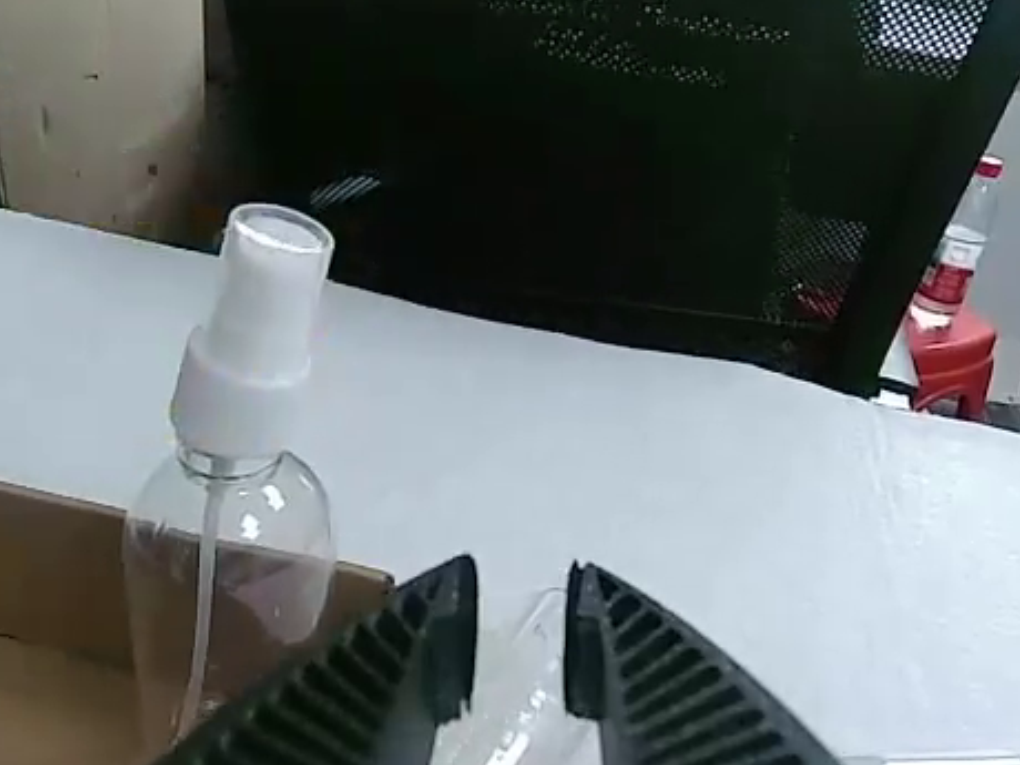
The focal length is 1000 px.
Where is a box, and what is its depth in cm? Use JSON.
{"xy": [23, 746], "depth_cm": 24.2}
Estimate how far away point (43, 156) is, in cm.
110.7
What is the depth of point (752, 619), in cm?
32.2
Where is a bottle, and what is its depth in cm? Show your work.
Location: (945, 284)
Edge pixels: (927, 327), (999, 158)
Apparent size = √((999 - 927)² + (327 - 158)²) = 184 px
True size ≈ 20.9 cm
Distance = focal length · true size / apparent size = 1000 · 20.9 / 184 = 113.6 cm
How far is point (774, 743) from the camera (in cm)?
9.7
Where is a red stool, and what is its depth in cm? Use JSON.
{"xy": [954, 355], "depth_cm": 123.4}
